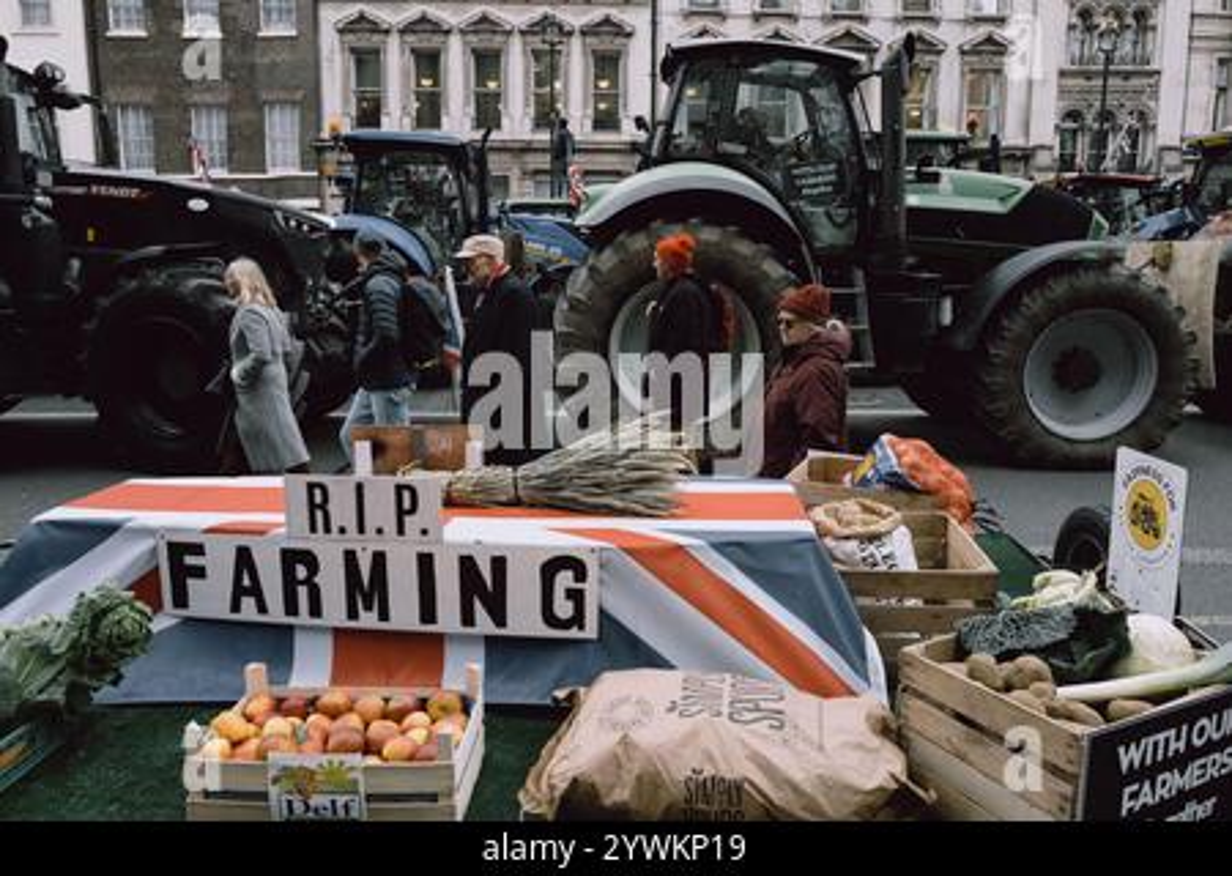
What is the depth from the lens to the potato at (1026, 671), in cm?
260.4
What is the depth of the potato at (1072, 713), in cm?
241.8
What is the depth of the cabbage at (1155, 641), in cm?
282.0
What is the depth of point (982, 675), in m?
2.61
